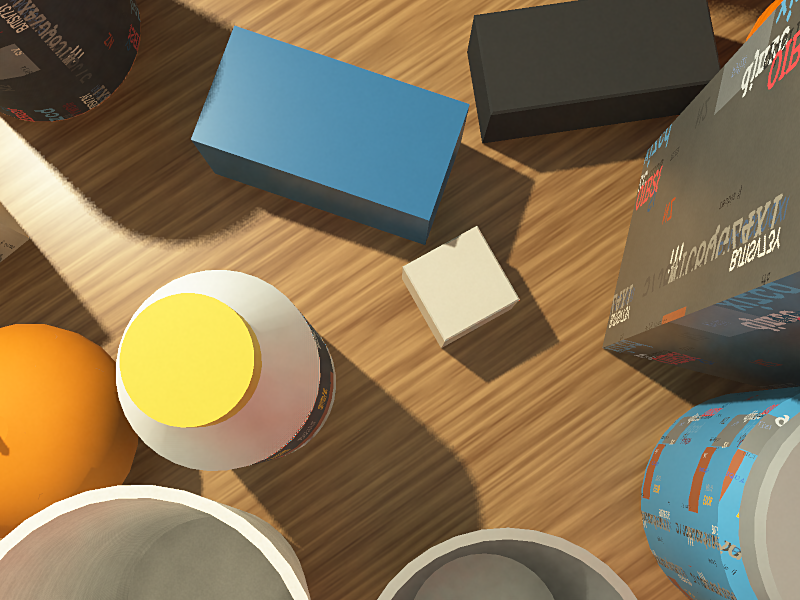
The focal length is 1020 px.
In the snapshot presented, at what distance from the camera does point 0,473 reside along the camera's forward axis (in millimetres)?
285

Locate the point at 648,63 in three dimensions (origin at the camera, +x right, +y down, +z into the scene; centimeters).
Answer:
(8.0, -7.6, 32.7)

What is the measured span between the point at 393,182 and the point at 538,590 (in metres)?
0.142

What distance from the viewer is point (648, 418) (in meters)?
0.347

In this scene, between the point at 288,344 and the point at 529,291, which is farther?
the point at 529,291

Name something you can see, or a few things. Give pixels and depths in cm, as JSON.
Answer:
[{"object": "box", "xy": [588, 64], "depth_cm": 32.7}, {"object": "block", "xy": [330, 134], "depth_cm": 31.5}]

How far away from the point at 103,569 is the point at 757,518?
0.619ft

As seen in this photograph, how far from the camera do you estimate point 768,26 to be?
239 mm

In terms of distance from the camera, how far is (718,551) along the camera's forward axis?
10.15 inches

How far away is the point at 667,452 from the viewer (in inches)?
12.65

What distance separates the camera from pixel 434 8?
36.5 centimetres

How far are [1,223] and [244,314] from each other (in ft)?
0.411

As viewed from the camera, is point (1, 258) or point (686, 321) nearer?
point (686, 321)

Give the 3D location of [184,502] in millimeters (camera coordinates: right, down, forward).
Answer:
(-50, 47, 236)

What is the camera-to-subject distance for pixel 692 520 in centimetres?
27.9

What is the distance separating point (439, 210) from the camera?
0.356 meters

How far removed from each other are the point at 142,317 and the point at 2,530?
0.111 metres

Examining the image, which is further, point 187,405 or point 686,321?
point 686,321
